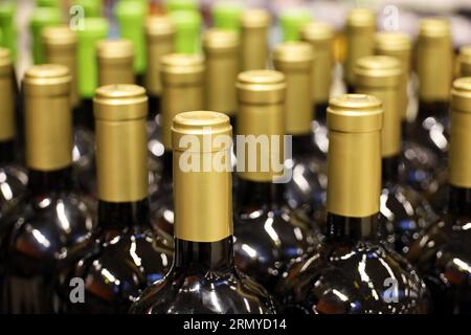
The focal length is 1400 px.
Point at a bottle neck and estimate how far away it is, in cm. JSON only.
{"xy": [204, 255], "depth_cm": 70.9}
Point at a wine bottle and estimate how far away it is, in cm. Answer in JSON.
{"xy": [118, 214], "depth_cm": 77.7}
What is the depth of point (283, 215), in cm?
83.0
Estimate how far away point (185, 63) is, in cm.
82.5
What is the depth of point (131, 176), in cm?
75.2
